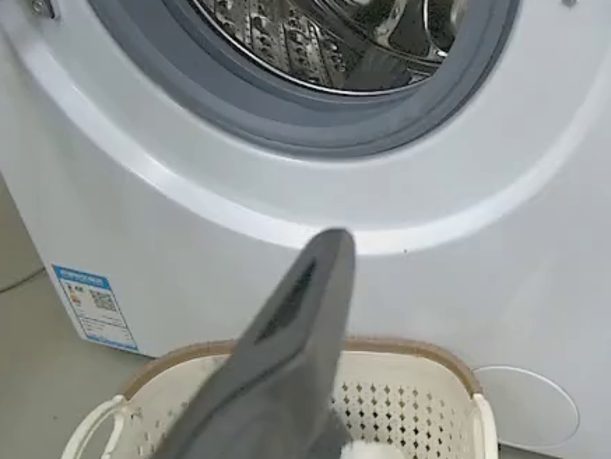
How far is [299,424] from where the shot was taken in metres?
0.089

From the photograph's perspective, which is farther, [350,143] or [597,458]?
[597,458]

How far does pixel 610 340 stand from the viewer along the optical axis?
50.6 cm

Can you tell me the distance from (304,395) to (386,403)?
0.564 meters

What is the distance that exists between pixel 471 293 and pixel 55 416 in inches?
19.86

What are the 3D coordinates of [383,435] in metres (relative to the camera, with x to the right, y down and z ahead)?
(0.074, 0.195, 0.653)

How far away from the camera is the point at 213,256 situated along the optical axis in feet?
2.158

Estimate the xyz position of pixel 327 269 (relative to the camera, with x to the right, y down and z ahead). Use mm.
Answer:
(4, 6, 104)

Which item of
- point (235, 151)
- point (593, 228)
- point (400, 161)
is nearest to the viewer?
point (593, 228)

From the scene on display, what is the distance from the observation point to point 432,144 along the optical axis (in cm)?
49.8

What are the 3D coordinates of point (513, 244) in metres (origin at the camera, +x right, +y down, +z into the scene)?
(0.154, 0.011, 0.494)

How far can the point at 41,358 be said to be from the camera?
89.7 cm

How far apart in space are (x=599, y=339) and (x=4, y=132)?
0.547 metres

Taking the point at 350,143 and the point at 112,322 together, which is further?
the point at 112,322

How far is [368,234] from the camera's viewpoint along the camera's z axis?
57.0 centimetres

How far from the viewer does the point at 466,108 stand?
18.42 inches

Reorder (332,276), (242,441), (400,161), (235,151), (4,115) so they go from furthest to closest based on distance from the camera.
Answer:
(4,115), (235,151), (400,161), (332,276), (242,441)

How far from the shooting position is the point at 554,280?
0.495 meters

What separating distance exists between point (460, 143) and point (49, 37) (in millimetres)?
349

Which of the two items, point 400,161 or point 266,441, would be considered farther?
point 400,161

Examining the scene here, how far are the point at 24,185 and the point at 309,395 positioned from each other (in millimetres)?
681

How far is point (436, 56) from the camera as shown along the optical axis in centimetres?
86.6

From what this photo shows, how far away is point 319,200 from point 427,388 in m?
0.192
